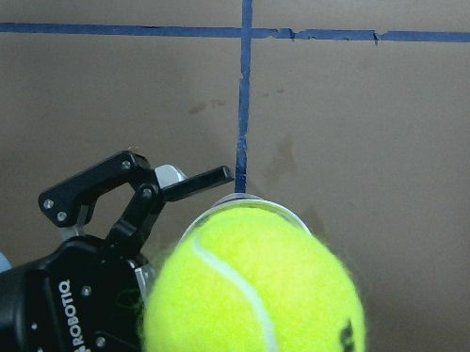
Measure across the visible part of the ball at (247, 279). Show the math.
Actual size ≈ 6.3 cm
Edges: (157, 279), (350, 279)
Apparent size = 350 - 157 = 193 px
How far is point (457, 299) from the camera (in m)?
0.400
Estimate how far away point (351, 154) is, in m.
0.419
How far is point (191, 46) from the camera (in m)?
0.440
